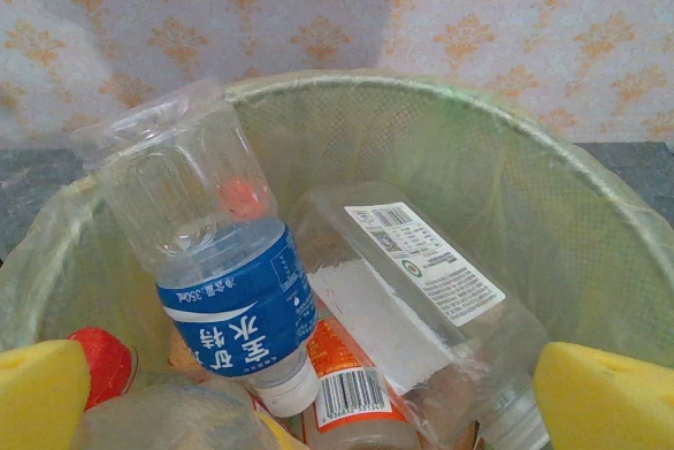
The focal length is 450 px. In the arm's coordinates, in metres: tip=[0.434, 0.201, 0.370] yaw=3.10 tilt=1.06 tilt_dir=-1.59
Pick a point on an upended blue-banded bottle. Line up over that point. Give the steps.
Upended blue-banded bottle: pixel (231, 313)
Going straight down, the gripper lands at: (322, 441)
Gap right in the picture ≈ -0.035 m
Gap up in the picture ≈ 0.038 m
Picture right, in the arm's axes = (cos(yaw), sin(yaw)) = (cos(3.10), sin(3.10)) = (-0.999, 0.042)
Picture up, in the arm's axes = (-sin(yaw), cos(yaw)) = (-0.042, -0.999)
Move = gap right * picture right + gap up * picture up = -0.035 * (-0.999, 0.042) + 0.038 * (-0.042, -0.999) = (0.033, -0.039) m
Target = tip + move = (0.434, 0.201) + (0.033, -0.039) = (0.467, 0.162) m
Distance to move = sqrt(0.033^2 + (-0.039)^2) = 0.051 m
Lined up already (within 0.02 m)? 0.051 >= 0.02, so no
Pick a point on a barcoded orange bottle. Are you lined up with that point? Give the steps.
Barcoded orange bottle: pixel (342, 381)
Going straight down, the gripper lands at: (322, 441)
Gap right in the picture ≈ 0.011 m
Gap up in the picture ≈ 0.027 m
Picture right, in the arm's axes = (cos(yaw), sin(yaw)) = (cos(3.10), sin(3.10)) = (-0.999, 0.042)
Picture up, in the arm's axes = (-sin(yaw), cos(yaw)) = (-0.042, -0.999)
Move = gap right * picture right + gap up * picture up = 0.011 * (-0.999, 0.042) + 0.027 * (-0.042, -0.999) = (-0.012, -0.027) m
Target = tip + move = (0.434, 0.201) + (-0.012, -0.027) = (0.422, 0.174) m
Distance to move = sqrt((-0.012)^2 + (-0.027)^2) = 0.030 m
Lined up (within 0.02 m)? 0.030 >= 0.02, so no
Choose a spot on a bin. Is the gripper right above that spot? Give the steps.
Bin: pixel (583, 185)
Going straight down, the gripper lands at: (322, 441)
Gap right in the picture ≈ 0.126 m
Gap up in the picture ≈ 0.099 m
Picture right, in the arm's axes = (cos(yaw), sin(yaw)) = (cos(3.10), sin(3.10)) = (-0.999, 0.042)
Picture up, in the arm's axes = (-sin(yaw), cos(yaw)) = (-0.042, -0.999)
Move = gap right * picture right + gap up * picture up = 0.126 * (-0.999, 0.042) + 0.099 * (-0.042, -0.999) = (-0.130, -0.094) m
Target = tip + move = (0.434, 0.201) + (-0.130, -0.094) = (0.304, 0.107) m
Distance to move = sqrt((-0.130)^2 + (-0.094)^2) = 0.160 m
Lined up (within 0.02 m)? 0.160 >= 0.02, so no
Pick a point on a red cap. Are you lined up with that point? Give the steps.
Red cap: pixel (104, 364)
Going straight down, the gripper lands at: (322, 441)
Gap right in the picture ≈ -0.078 m
Gap up in the picture ≈ 0.017 m
Picture right, in the arm's axes = (cos(yaw), sin(yaw)) = (cos(3.10), sin(3.10)) = (-0.999, 0.042)
Picture up, in the arm's axes = (-sin(yaw), cos(yaw)) = (-0.042, -0.999)
Move = gap right * picture right + gap up * picture up = -0.078 * (-0.999, 0.042) + 0.017 * (-0.042, -0.999) = (0.077, -0.020) m
Target = tip + move = (0.434, 0.201) + (0.077, -0.020) = (0.511, 0.181) m
Distance to move = sqrt(0.077^2 + (-0.020)^2) = 0.080 m
Lined up (within 0.02 m)? 0.080 >= 0.02, so no
